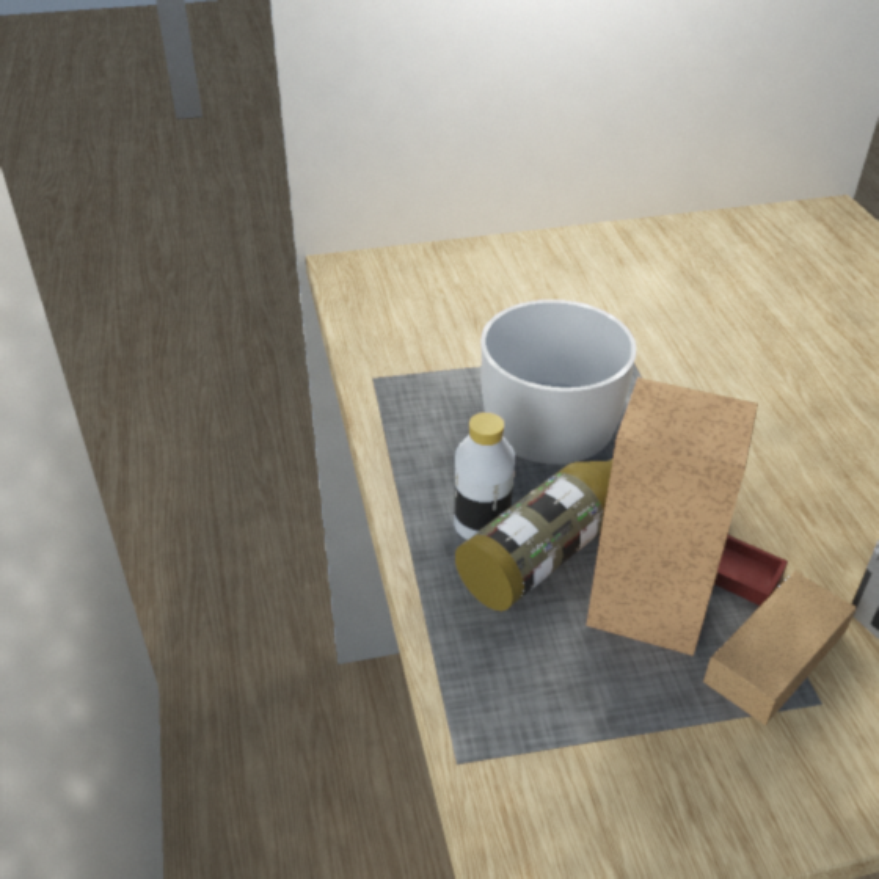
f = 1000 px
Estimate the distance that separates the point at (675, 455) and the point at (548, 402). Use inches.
10.0 inches
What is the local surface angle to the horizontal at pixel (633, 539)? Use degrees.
90°
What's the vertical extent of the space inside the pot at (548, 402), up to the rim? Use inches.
3.9 inches
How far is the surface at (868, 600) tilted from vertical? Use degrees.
0°
